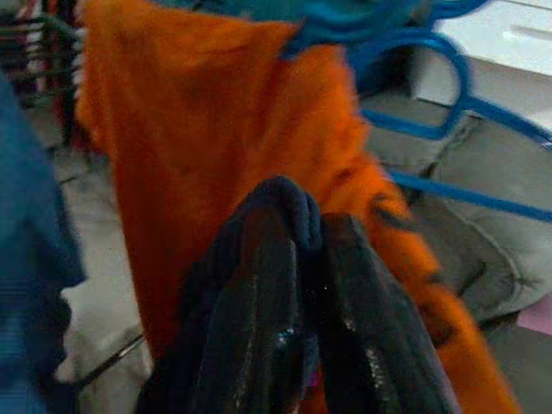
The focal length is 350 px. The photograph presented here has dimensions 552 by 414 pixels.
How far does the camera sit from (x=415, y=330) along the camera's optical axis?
6.1 centimetres

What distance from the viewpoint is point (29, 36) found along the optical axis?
897 mm

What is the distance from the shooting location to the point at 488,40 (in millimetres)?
595

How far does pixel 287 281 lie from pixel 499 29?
720 millimetres

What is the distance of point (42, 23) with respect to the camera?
2.735 ft

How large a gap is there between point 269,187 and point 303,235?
25 millimetres

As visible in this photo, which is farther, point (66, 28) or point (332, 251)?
point (66, 28)

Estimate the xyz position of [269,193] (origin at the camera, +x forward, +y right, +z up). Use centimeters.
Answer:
(9.3, -0.2, 0.4)

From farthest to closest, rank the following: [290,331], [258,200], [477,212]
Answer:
[477,212] → [258,200] → [290,331]

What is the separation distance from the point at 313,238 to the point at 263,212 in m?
0.014

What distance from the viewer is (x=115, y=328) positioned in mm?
845

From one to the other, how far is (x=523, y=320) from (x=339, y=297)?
613 millimetres

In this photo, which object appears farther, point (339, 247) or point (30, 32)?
point (30, 32)

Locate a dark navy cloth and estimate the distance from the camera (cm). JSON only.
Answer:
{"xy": [281, 212], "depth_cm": 8.2}

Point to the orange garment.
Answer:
(215, 155)

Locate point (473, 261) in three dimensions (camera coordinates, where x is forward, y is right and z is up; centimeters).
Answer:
(54.3, 31.0, -8.5)

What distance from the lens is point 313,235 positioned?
7.7 centimetres

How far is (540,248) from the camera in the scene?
20.72 inches

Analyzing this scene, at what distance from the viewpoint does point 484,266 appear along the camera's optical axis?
532 millimetres
